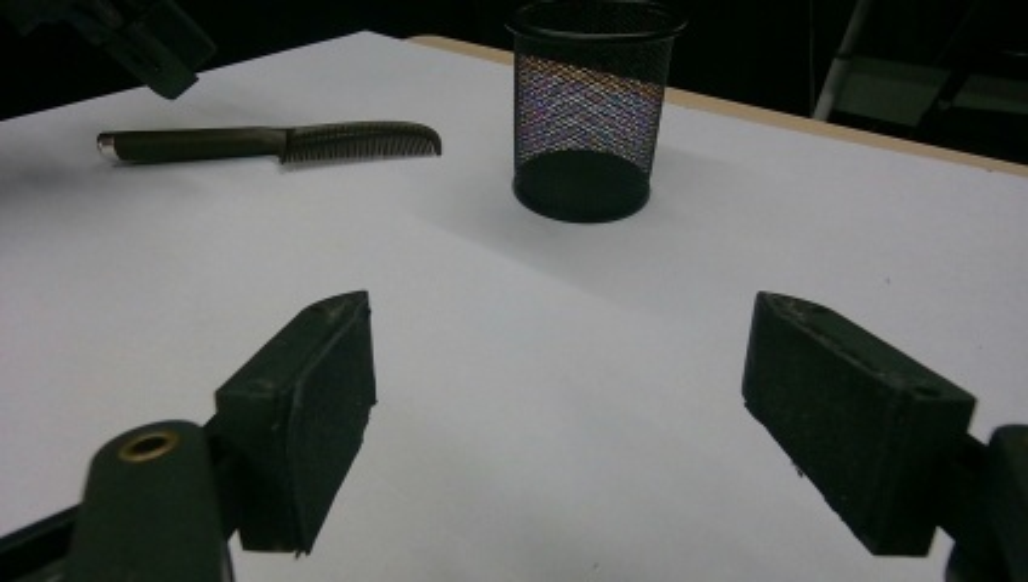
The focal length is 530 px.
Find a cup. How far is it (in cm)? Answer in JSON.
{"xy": [590, 42], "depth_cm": 23.1}
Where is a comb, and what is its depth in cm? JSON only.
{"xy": [357, 139], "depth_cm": 35.4}
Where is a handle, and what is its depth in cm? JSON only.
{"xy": [241, 141], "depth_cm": 35.1}
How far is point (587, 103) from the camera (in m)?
0.253
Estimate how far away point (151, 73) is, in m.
0.304
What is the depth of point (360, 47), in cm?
56.1
